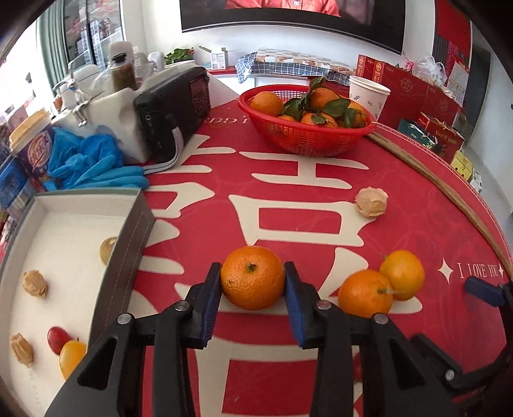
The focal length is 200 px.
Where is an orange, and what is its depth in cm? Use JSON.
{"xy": [252, 271], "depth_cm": 9.8}
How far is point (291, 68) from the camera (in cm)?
103.2
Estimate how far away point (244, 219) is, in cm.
15.6
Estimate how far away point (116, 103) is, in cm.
13.7
